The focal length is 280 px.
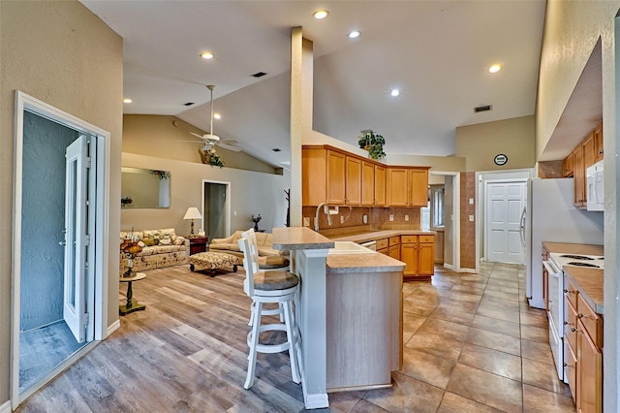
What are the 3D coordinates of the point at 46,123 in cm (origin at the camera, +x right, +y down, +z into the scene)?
(-273, -86, 291)

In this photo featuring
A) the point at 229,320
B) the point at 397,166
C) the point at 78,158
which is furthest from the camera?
the point at 397,166

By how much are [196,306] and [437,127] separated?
556 centimetres

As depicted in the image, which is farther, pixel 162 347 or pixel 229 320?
pixel 229 320

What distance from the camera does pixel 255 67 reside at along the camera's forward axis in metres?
3.99

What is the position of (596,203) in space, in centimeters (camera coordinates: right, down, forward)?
(235, -3, 230)

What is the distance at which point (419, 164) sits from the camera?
5.31m

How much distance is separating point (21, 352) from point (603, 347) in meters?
4.02

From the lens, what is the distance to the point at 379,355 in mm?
1942

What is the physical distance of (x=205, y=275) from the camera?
5305 mm

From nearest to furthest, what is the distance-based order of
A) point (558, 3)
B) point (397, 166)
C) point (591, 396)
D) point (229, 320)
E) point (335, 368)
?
point (591, 396)
point (335, 368)
point (558, 3)
point (229, 320)
point (397, 166)

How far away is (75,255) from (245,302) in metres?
1.95

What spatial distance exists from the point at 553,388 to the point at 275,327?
6.73 feet

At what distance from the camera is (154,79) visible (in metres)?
4.28

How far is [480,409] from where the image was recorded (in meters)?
1.76

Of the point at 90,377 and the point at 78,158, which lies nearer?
the point at 90,377

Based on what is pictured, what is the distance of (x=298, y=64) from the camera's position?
319cm

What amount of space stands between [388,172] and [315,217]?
2.01m

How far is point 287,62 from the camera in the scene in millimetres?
3932

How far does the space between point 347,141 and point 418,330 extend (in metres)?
4.87

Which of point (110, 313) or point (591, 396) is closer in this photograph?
point (591, 396)

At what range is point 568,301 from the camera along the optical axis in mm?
1872

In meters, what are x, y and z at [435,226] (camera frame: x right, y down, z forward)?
(2.78, 0.44, 6.21)
